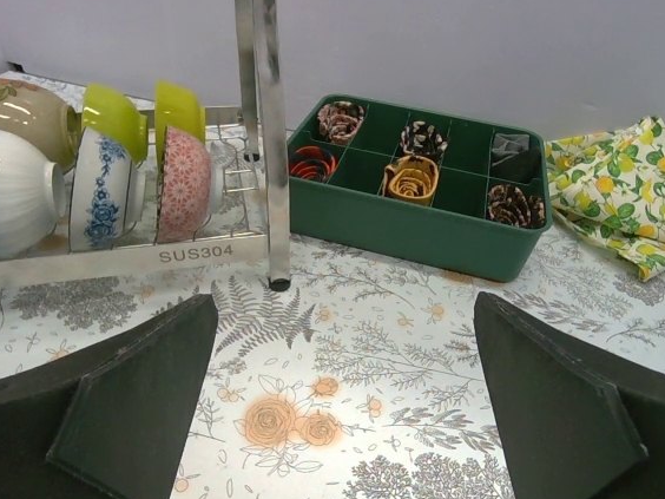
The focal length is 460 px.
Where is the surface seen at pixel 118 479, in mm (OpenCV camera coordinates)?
(-41, 44, 89)

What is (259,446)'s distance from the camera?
0.362 m

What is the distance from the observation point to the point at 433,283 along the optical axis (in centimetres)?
50.6

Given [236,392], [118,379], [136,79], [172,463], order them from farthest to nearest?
[136,79], [236,392], [172,463], [118,379]

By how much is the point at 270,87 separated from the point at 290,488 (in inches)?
12.28

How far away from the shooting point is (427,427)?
1.248ft

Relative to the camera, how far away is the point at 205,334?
0.140 meters

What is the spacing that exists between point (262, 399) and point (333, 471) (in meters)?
0.084

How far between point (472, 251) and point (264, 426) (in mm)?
273

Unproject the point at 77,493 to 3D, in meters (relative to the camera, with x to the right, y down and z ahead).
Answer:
(-0.042, 0.040, 0.076)

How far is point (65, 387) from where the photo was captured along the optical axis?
7.6cm

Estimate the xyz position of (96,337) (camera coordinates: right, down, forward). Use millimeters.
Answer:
(-216, 81, 430)

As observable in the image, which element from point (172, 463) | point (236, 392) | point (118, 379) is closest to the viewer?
point (118, 379)

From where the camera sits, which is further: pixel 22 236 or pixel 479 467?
pixel 22 236

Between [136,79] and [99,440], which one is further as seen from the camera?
[136,79]

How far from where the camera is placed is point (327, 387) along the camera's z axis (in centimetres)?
40.4

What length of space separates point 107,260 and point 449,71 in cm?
51.6

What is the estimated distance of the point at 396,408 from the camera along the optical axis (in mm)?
392

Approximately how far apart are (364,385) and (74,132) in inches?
16.38

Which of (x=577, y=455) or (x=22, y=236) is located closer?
(x=577, y=455)

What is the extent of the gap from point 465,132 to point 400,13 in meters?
0.187

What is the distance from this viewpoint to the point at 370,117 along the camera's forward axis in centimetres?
65.3

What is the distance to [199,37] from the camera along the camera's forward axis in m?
0.738
